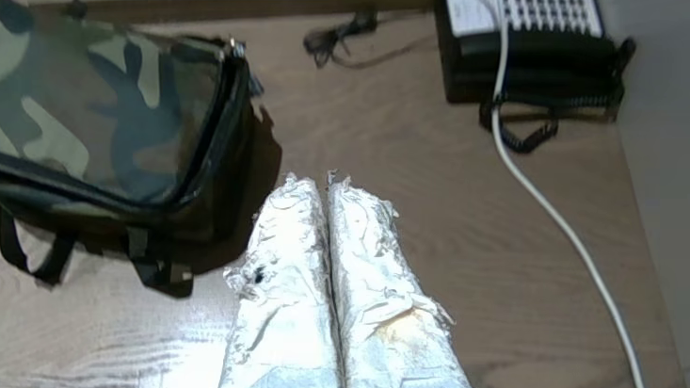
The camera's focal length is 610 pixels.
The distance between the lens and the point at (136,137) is 60 cm.
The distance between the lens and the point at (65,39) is 64 cm.
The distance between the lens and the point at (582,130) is 85 cm.
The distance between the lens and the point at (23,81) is 62 cm.
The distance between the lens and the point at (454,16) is 84 cm.
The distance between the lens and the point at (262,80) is 86 cm.
